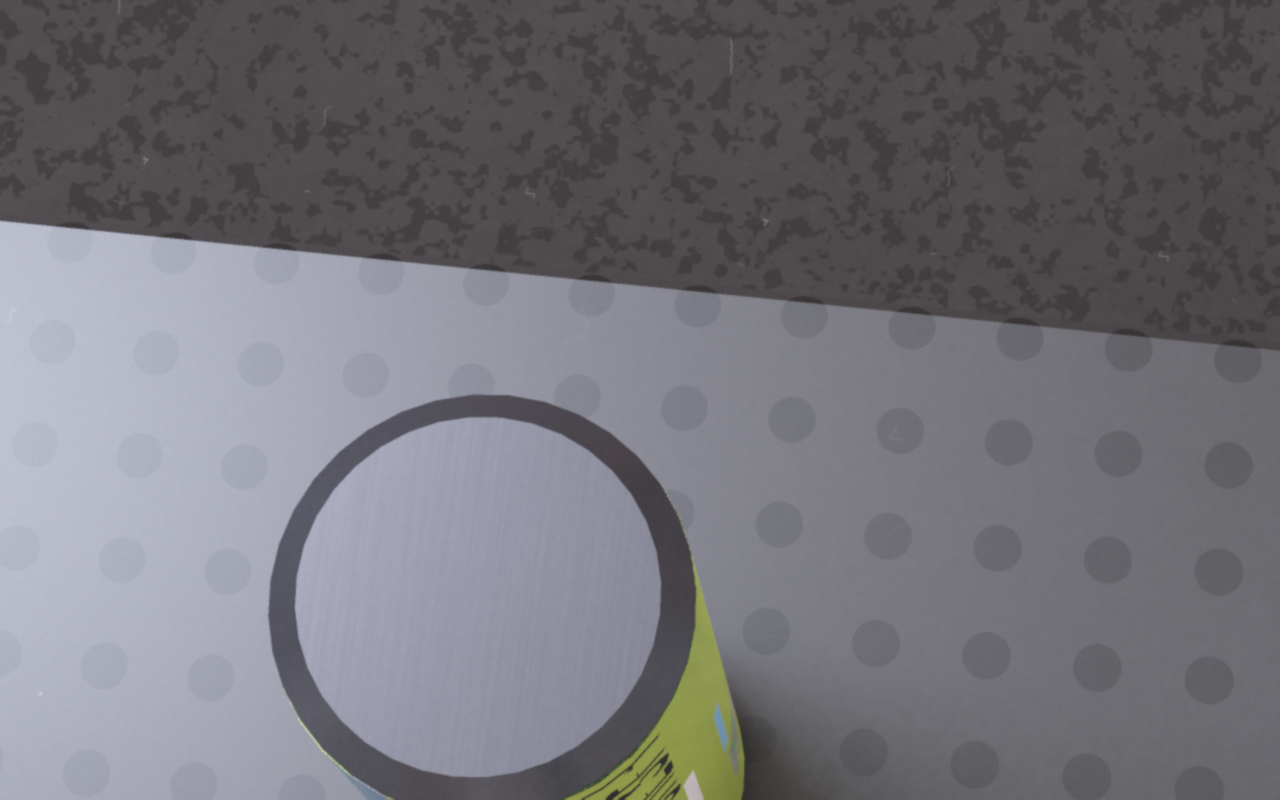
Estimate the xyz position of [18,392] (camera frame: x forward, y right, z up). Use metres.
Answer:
(0.606, -0.101, 0.001)

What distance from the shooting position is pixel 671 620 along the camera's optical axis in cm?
45.3

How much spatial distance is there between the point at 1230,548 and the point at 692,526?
8.5cm

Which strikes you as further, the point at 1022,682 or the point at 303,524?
the point at 1022,682

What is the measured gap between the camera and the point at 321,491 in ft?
1.512

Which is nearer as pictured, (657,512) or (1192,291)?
(657,512)

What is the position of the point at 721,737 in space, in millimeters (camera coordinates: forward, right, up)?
(521, 11, -47)

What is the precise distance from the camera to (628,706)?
1.476ft

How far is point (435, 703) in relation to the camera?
1.480 ft

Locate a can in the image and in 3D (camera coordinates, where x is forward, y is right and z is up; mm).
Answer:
(501,615), at (453, -17, -26)

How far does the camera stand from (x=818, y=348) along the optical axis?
1.963 ft

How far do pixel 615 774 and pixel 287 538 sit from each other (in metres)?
0.050

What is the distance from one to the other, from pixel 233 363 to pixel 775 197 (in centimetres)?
68.9

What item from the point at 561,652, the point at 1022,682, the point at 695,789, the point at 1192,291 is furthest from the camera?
the point at 1192,291

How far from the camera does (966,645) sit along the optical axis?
1.916 feet

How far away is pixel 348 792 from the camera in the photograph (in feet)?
1.920

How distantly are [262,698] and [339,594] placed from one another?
139mm

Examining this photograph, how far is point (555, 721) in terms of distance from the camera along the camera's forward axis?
0.449 metres
